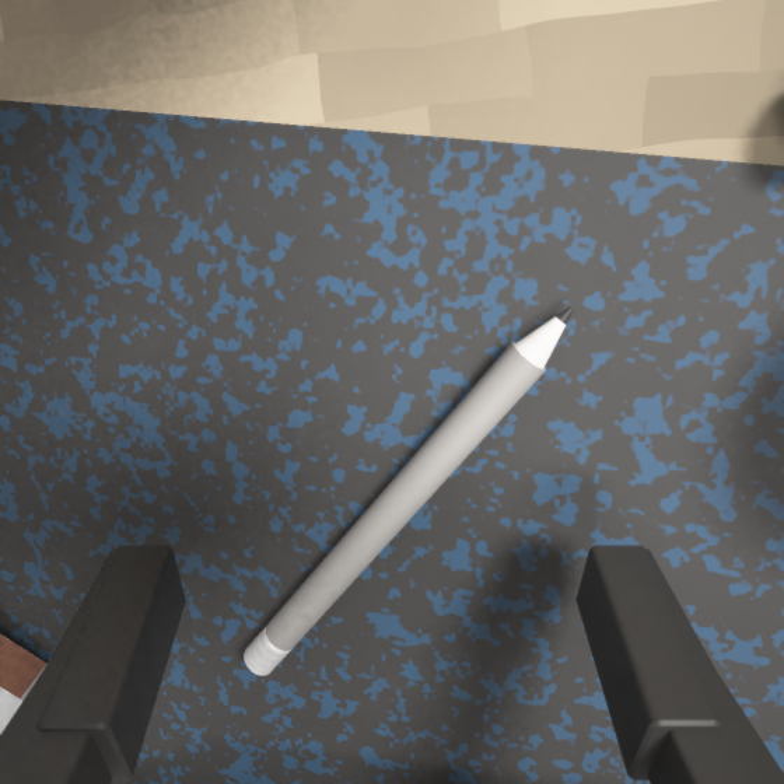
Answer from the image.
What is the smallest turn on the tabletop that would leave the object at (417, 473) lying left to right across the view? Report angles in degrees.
53

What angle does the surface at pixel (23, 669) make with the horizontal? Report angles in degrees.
90

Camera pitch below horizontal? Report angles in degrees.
69

